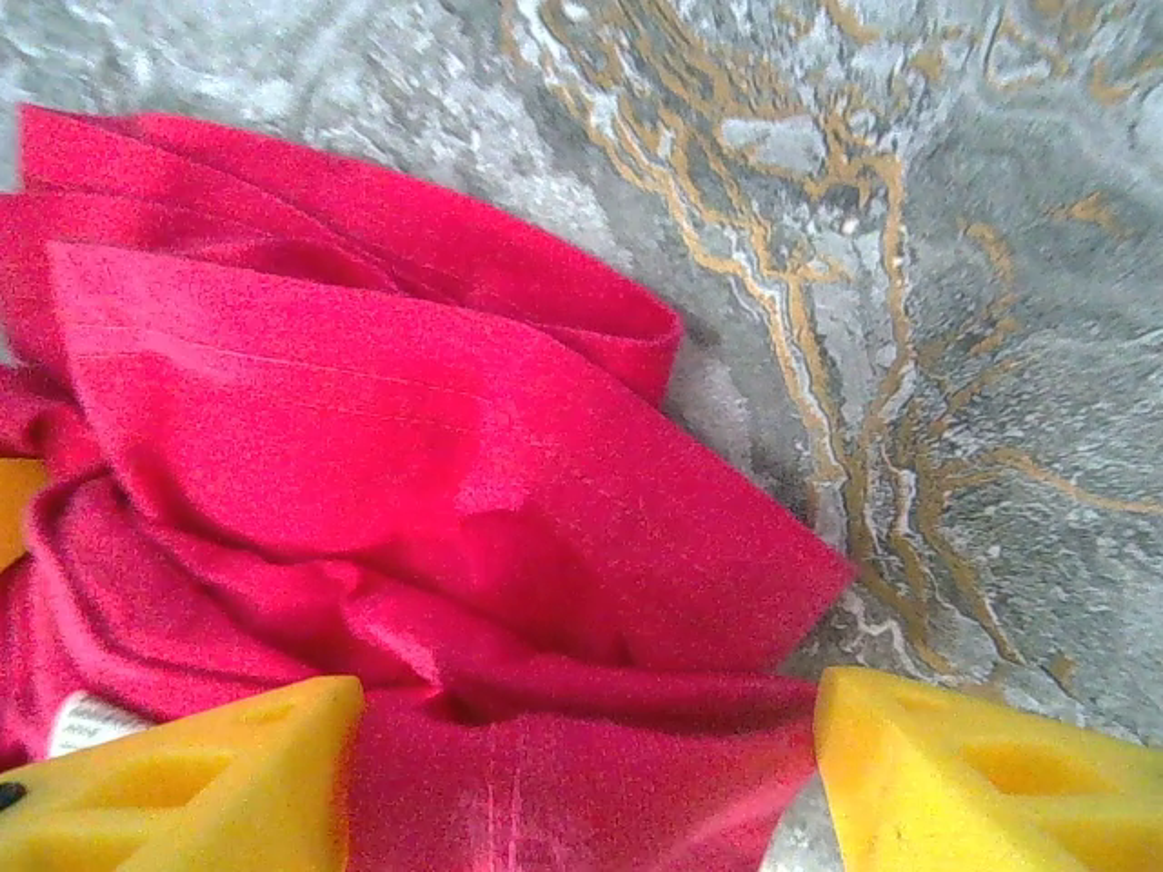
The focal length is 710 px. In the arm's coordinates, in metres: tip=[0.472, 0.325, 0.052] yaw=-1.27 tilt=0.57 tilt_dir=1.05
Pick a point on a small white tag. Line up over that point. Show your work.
Small white tag: at (86, 722)
Where the gripper would land: (625, 673)
Error right in the picture ≈ -0.088 m
Error up in the picture ≈ -0.013 m
Picture right, in the arm's axes = (cos(yaw), sin(yaw)) = (cos(-1.27), sin(-1.27)) = (0.296, -0.955)
Picture up, in the arm's axes = (-sin(yaw), cos(yaw)) = (0.955, 0.296)
Move = error right * picture right + error up * picture up = -0.088 * (0.296, -0.955) + (-0.013) * (0.955, 0.296) = (-0.038, 0.080) m
Goal = tip + move = (0.472, 0.325) + (-0.038, 0.080) = (0.434, 0.405) m
Distance to move = sqrt((-0.038)^2 + 0.080^2) = 0.089 m
Lined up to begin with (within 0.02 m)? 0.089 >= 0.02, so no
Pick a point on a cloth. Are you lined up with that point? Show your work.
Cloth: at (340, 416)
Where the gripper would land: (625, 673)
Error right in the picture ≈ -0.048 m
Error up in the picture ≈ 0.038 m
Picture right, in the arm's axes = (cos(yaw), sin(yaw)) = (cos(-1.27), sin(-1.27)) = (0.296, -0.955)
Picture up, in the arm's axes = (-sin(yaw), cos(yaw)) = (0.955, 0.296)
Move = error right * picture right + error up * picture up = -0.048 * (0.296, -0.955) + 0.038 * (0.955, 0.296) = (0.022, 0.057) m
Goal = tip + move = (0.472, 0.325) + (0.022, 0.057) = (0.494, 0.382) m
Distance to move = sqrt(0.022^2 + 0.057^2) = 0.061 m
Lined up (within 0.02 m)? 0.061 >= 0.02, so no
